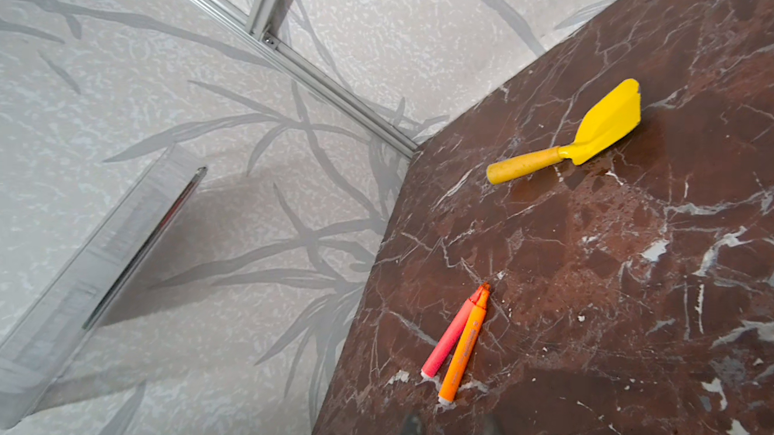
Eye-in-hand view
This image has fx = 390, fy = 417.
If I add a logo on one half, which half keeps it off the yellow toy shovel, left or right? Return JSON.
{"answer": "left"}

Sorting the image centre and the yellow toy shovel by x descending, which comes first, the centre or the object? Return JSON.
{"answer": "the object"}

